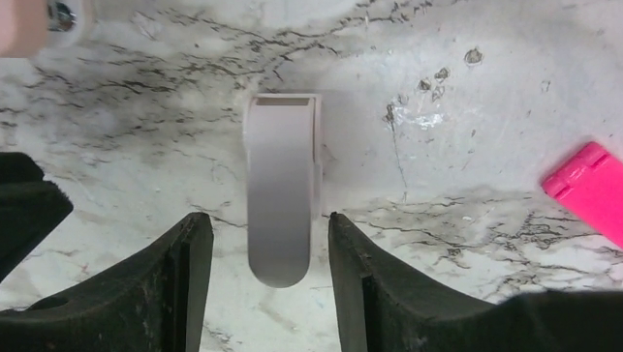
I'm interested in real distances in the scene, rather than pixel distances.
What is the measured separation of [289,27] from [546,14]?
0.288 feet

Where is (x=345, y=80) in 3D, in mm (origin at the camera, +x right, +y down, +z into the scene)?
(13, -36, 160)

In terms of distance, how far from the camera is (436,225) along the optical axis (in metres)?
0.187

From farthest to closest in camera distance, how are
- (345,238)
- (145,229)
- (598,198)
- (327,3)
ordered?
1. (145,229)
2. (598,198)
3. (327,3)
4. (345,238)

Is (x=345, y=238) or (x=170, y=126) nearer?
(x=345, y=238)

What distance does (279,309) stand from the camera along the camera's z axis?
0.218 meters

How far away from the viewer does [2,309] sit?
234 millimetres

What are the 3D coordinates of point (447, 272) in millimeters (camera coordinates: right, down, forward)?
(62, 44, 199)

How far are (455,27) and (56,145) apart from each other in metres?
0.173

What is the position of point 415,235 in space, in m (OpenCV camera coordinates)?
(0.046, 0.026, 0.190)

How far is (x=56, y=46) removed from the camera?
0.153 metres

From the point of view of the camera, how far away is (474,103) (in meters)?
0.161

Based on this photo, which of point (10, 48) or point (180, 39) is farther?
point (180, 39)

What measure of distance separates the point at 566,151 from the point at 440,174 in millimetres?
47

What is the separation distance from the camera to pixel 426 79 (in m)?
0.158

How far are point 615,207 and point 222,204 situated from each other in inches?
6.29

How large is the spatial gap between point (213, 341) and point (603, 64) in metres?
0.220

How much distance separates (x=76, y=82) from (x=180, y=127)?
47 millimetres

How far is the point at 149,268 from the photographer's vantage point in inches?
3.56

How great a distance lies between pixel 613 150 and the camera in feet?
0.545

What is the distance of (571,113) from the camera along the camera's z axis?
161mm

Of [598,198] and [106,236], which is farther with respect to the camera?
[106,236]

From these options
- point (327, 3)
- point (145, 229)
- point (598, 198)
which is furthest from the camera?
point (145, 229)
